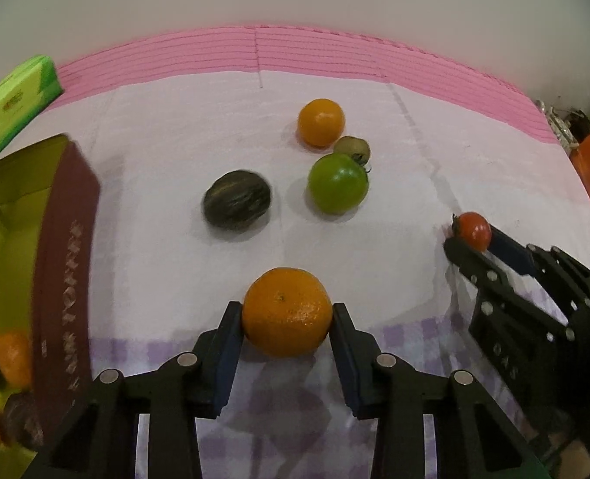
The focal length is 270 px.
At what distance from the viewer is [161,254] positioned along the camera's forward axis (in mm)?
140

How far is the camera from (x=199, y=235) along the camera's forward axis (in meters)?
0.149

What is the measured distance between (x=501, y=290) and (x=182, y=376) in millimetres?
152

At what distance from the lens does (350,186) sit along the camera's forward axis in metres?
0.146

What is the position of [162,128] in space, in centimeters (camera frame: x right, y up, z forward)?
(-10.6, 8.9, 18.3)

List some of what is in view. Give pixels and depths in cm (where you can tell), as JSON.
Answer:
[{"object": "gold-lined toffee tin", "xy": [62, 274], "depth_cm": 9.8}, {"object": "dark fruit", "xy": [236, 200], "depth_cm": 13.0}, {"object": "green tissue pack", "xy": [16, 105]}, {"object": "green tomato", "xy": [338, 184], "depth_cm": 14.4}, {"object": "small brown-green fruit", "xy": [353, 147], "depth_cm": 16.4}, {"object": "orange", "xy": [287, 312], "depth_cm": 10.0}]

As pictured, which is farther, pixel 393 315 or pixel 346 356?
pixel 393 315

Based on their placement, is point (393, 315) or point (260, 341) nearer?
point (260, 341)

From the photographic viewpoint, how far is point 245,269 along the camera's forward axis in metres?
0.144

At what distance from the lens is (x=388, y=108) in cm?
22.9

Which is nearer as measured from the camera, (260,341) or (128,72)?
(260,341)

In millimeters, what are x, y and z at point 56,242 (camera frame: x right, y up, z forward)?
(-121, -2, 96)

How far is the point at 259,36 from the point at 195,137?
0.210 m

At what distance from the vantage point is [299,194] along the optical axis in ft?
0.558

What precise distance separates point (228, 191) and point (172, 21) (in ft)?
1.105

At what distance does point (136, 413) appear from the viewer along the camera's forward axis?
0.198 ft

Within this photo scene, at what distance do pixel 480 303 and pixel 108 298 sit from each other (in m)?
0.203

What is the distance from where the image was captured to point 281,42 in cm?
26.8
